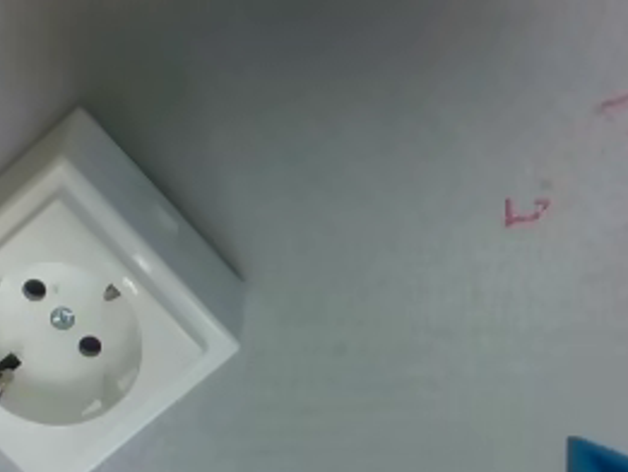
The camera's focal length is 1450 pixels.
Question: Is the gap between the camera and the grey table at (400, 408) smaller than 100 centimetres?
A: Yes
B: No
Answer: A

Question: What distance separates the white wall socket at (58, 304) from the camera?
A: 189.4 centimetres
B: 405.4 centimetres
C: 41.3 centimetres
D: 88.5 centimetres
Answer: C

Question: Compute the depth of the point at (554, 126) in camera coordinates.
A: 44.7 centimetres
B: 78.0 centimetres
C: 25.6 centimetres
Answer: A

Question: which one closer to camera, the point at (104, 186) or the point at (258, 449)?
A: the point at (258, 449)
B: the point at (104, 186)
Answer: B

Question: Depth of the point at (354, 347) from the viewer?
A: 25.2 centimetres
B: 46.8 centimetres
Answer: B

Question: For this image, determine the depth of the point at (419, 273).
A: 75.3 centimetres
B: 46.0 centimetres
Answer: B

